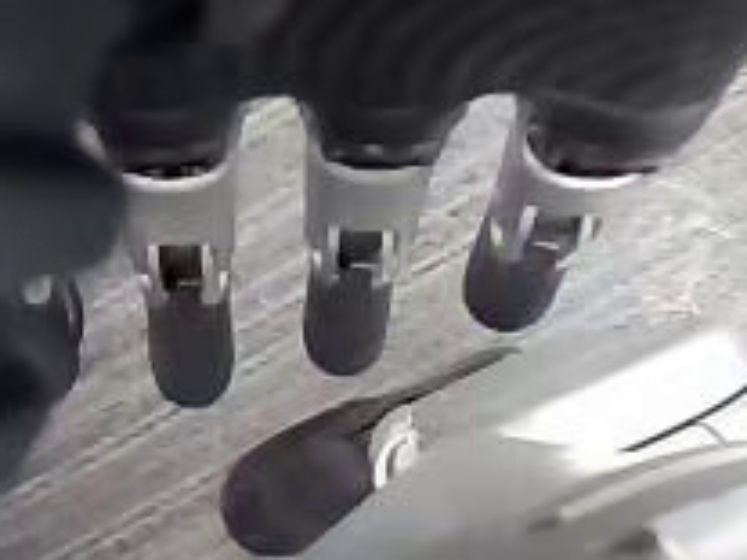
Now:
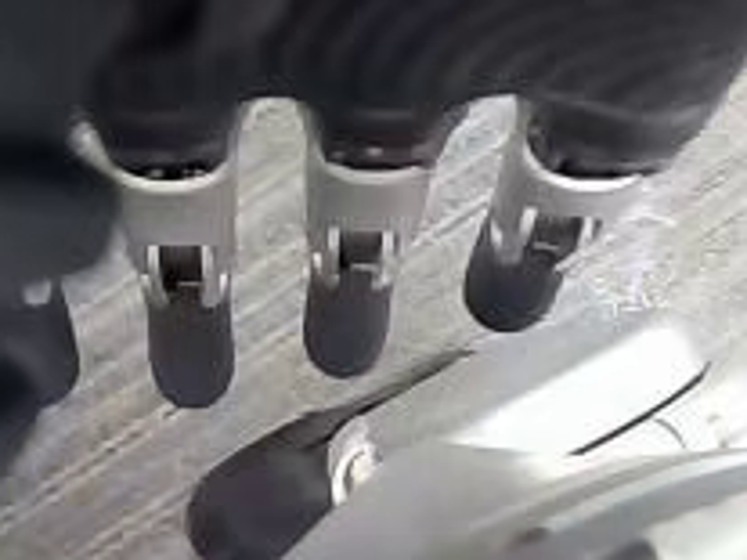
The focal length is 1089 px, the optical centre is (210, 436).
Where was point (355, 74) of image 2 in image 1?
on the gripper
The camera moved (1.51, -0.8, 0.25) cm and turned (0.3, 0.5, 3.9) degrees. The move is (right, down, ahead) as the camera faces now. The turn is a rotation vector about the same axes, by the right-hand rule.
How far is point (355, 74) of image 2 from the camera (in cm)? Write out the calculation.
Match in image 1: it moves with the camera, so can't triangulate
Depth by eye ~ 10.0 cm
